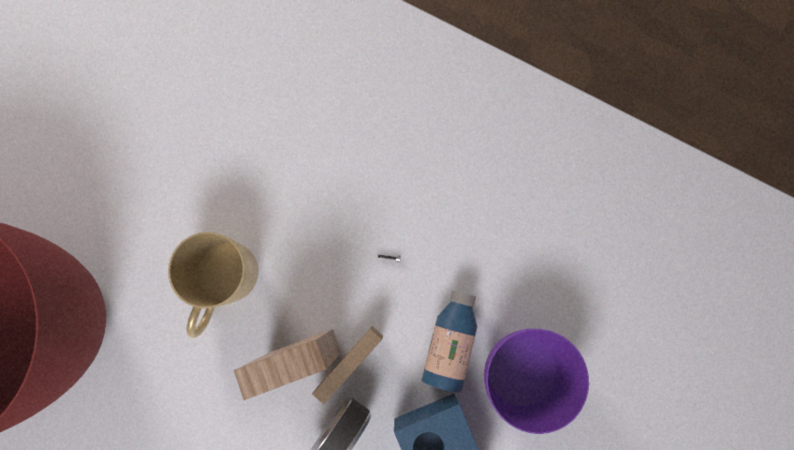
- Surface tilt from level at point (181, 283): 88 deg
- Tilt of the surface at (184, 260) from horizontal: 87 deg
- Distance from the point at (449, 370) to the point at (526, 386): 0.112 metres
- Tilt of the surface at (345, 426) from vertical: 61 deg
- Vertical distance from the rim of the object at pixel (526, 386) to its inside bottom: 0.084 metres
